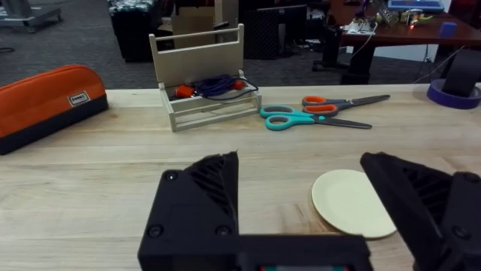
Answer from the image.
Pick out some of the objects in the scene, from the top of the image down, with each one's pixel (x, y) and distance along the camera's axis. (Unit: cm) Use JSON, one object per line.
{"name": "black computer monitor", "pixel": [294, 17], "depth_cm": 295.5}
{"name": "cardboard box", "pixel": [189, 19], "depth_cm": 279.0}
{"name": "blue cube", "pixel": [447, 28], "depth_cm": 128.0}
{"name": "white wooden box", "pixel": [174, 68], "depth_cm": 55.6}
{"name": "dark blue cable", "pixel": [206, 88], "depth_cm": 54.7}
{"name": "purple tape roll", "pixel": [435, 93], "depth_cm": 58.6}
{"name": "orange scissors", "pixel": [316, 105], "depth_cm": 56.1}
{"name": "orange pencil case", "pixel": [34, 108], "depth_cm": 48.6}
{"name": "teal scissors", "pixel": [278, 117], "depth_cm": 53.2}
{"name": "cream round plate", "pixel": [347, 199], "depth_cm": 37.1}

